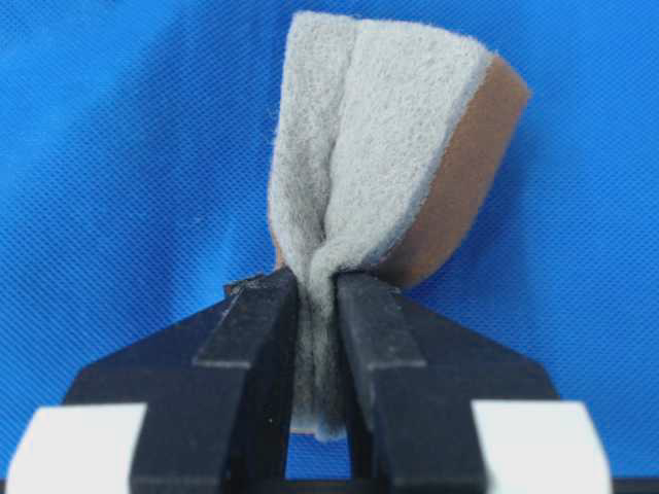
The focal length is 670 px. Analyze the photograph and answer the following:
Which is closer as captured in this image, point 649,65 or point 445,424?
point 445,424

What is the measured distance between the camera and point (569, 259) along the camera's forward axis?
0.166 m

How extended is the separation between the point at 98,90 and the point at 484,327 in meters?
0.119

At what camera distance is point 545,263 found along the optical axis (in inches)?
6.56

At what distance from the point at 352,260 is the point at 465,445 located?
0.262 feet

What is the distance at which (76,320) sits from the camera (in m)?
0.171

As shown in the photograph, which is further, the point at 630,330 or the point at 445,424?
the point at 630,330

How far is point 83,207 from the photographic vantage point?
0.175 metres

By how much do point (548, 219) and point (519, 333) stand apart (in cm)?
3.0

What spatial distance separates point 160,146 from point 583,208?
0.110 metres

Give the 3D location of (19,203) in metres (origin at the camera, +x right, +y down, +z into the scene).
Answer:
(-0.080, -0.014, 0.176)

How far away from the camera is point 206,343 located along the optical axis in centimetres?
9.2

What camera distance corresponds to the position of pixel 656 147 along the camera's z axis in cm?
16.8

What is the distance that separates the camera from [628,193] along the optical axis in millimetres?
167

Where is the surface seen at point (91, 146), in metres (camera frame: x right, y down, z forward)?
(-0.062, -0.029, 0.177)

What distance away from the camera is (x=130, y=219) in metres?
0.174

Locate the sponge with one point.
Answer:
(381,122)
